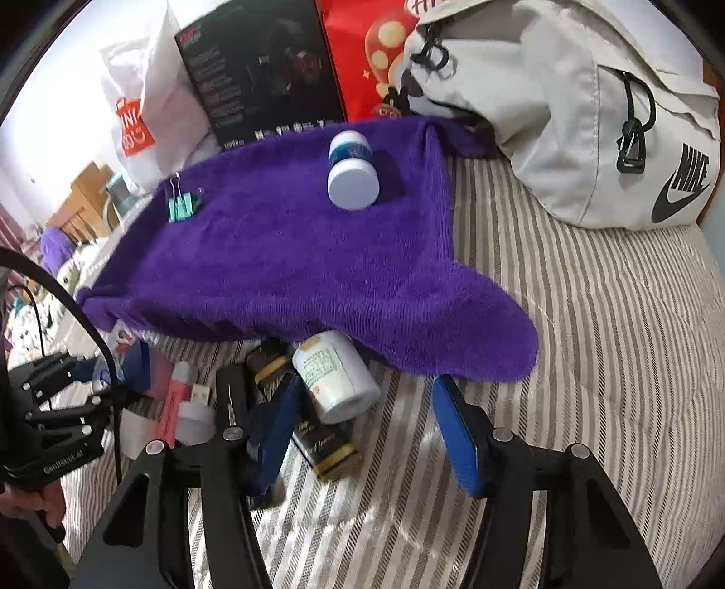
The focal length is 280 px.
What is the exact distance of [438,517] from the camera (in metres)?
0.091

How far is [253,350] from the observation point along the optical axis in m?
0.141

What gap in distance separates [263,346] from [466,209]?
0.540ft

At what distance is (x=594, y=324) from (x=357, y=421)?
14.2cm

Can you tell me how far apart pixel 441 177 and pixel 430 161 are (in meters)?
0.027

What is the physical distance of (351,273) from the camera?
0.164 m

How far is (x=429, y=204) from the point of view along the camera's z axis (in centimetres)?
15.1

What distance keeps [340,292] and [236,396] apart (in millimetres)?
82

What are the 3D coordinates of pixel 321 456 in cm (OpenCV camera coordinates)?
(-2.0, 6.3, 10.7)

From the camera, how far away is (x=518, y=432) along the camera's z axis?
0.104 metres

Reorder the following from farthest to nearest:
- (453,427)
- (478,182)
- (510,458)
1. (478,182)
2. (453,427)
3. (510,458)

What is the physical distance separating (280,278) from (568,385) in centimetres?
17.8

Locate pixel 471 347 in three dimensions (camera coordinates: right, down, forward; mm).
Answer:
(44, 16, 112)

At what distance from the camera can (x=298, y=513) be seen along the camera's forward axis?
0.329 feet

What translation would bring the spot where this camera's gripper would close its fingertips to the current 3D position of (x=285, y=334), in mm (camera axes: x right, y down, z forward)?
(-43, -23, 7)

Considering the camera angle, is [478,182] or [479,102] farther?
[478,182]

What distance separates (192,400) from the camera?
0.414ft

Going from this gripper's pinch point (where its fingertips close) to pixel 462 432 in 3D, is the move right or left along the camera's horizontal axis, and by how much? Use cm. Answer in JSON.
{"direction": "right", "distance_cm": 2.8}

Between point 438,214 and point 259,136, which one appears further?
point 259,136

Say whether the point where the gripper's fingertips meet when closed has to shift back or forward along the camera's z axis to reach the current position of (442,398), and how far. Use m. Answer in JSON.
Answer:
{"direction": "back", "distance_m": 0.030}

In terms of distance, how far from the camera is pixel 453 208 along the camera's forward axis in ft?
0.618

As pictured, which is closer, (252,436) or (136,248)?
(252,436)

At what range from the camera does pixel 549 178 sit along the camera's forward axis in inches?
5.81

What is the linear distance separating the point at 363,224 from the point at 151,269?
0.720 ft

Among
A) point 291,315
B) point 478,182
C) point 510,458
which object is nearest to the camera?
point 510,458

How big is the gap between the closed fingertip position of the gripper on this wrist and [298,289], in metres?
0.074

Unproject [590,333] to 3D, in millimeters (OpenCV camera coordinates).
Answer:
(125, 14, 120)
